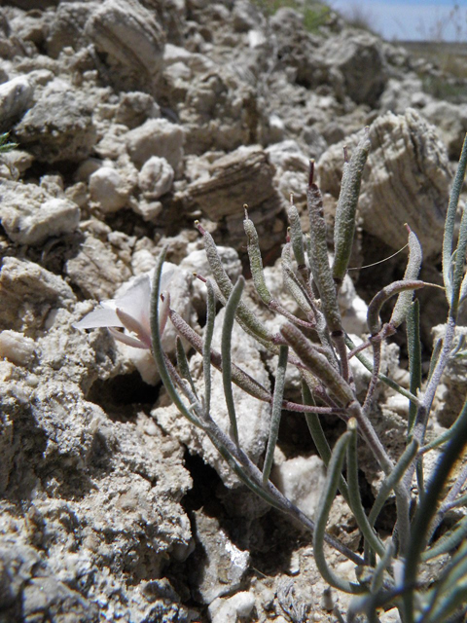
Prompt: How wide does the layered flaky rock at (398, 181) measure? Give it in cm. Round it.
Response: 4

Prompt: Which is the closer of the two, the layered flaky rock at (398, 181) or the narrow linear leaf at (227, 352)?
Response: narrow linear leaf

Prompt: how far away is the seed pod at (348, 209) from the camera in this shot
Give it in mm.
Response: 78

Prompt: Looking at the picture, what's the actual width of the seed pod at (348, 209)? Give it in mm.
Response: 2

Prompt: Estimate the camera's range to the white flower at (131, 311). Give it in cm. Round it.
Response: 8

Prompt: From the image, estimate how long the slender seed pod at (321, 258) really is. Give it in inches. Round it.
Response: 1

